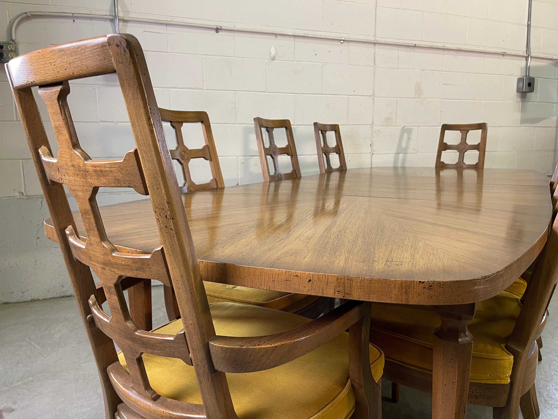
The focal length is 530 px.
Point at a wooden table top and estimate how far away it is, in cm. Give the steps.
Pixel: (361, 233)
Endpoints: (49, 233), (545, 229)
Size in pixels = √((545 - 49)² + (233 - 229)²) = 496 px
True size ≈ 114.2 cm
Depth = focal length · true size / size in pixels = 530 · 114.2 / 496 = 122.0 cm
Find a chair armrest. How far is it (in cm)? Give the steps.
Pixel: (283, 342)
Endpoints: (214, 364), (369, 313)
Size in pixels = √((369 - 214)² + (364 - 313)²) = 163 px
True size ≈ 29.0 cm
Depth = focal length · true size / size in pixels = 530 · 29.0 / 163 = 94.3 cm
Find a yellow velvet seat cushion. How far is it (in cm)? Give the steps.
Pixel: (423, 322)
Endpoints: (370, 334), (509, 335)
Size in pixels = √((509 - 370)² + (335 - 334)²) = 139 px
True size ≈ 35.7 cm
Depth = focal length · true size / size in pixels = 530 · 35.7 / 139 = 136.1 cm
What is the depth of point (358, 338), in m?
1.098
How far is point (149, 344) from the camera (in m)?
0.981
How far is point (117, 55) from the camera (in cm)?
82.4
